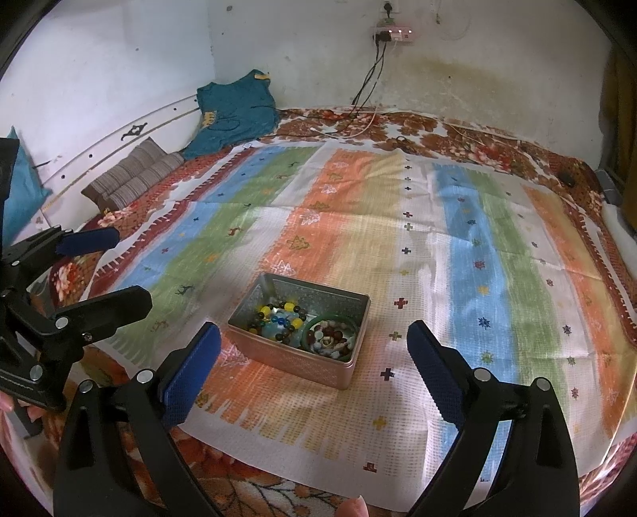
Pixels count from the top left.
farther object (the spot at (486, 170) | the spot at (279, 211)): The spot at (486, 170)
the spot at (198, 366) distance to camera: 8.3 cm
distance from camera to the spot at (520, 200): 52.6 cm
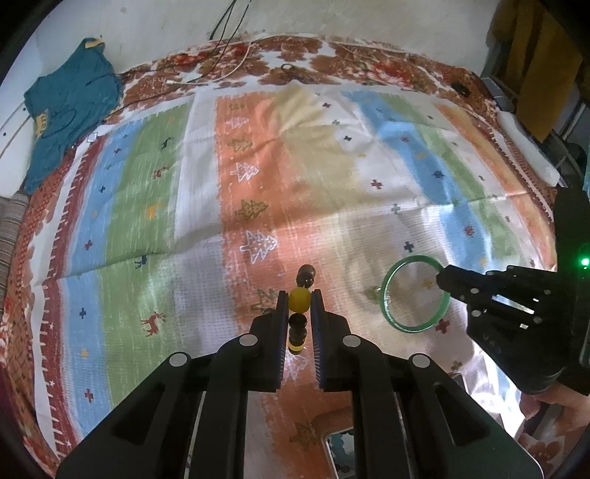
farther object (the spot at (263, 227) | the spot at (156, 137)): The spot at (156, 137)
the spot at (302, 90) distance to camera: 44.3 cm
distance from camera to the spot at (483, 258): 28.5 cm
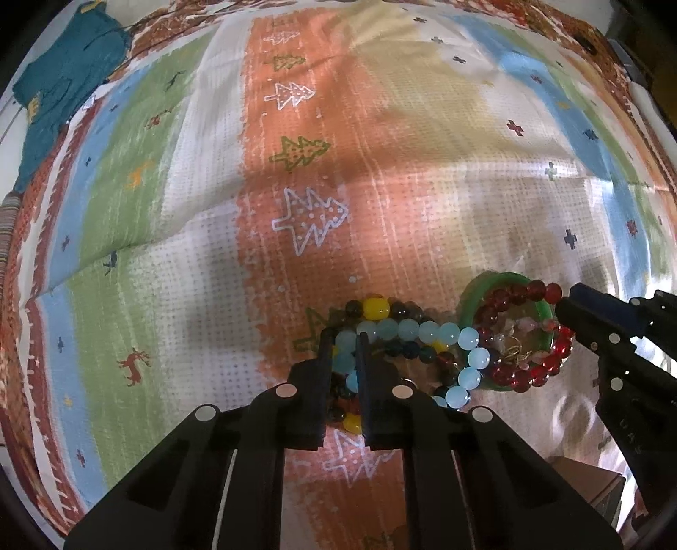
farther object (the spot at (307, 141) | the spot at (400, 491)): The spot at (307, 141)
the spot at (441, 220) distance to camera: 14.8 cm
distance from camera to the spot at (448, 341): 12.5 cm
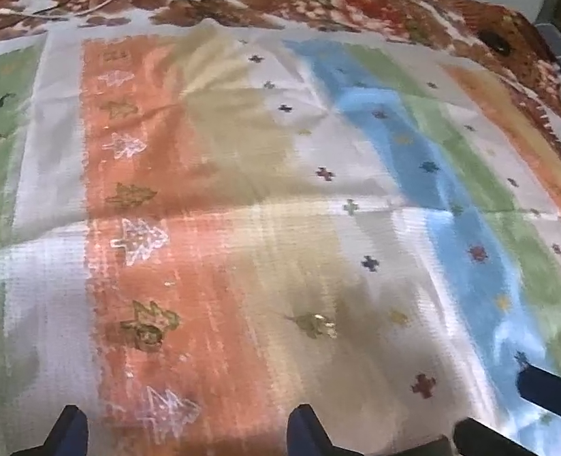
farther object (the spot at (378, 316) | the spot at (1, 248)): The spot at (378, 316)
the spot at (43, 396) distance to camera: 21.7 cm
distance from camera to the spot at (231, 175): 39.5 cm
